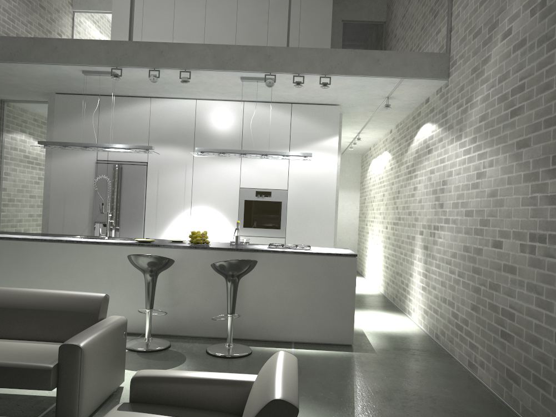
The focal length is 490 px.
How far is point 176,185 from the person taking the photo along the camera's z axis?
7.22 m

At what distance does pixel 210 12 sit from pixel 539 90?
286 inches

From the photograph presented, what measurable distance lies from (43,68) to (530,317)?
5.82 meters

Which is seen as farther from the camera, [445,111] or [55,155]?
[55,155]

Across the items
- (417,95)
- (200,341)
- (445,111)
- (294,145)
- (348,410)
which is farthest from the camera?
(294,145)

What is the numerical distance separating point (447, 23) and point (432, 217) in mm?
2262

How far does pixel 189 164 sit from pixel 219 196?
2.12 ft

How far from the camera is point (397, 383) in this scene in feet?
13.5

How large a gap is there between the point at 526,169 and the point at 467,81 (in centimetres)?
169

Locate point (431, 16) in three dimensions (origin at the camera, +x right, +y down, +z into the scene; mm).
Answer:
(2033, -2548, 6528)

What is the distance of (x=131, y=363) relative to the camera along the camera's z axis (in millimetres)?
4323

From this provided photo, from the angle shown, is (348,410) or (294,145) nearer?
(348,410)

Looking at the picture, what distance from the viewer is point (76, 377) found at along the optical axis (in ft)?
9.71

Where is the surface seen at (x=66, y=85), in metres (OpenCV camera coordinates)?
(-2.91, -1.70, 6.80)

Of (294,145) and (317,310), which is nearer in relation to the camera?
(317,310)

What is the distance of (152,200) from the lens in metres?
7.23

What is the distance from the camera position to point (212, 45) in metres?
5.71

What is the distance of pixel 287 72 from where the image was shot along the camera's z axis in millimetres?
5681

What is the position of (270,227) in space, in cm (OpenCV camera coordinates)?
(-11, 28, 717)

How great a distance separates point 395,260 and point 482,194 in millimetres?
3756

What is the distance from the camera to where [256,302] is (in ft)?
17.3

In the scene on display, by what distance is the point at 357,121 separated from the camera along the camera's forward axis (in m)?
8.36

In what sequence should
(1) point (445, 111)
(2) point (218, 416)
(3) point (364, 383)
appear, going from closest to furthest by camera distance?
(2) point (218, 416) → (3) point (364, 383) → (1) point (445, 111)
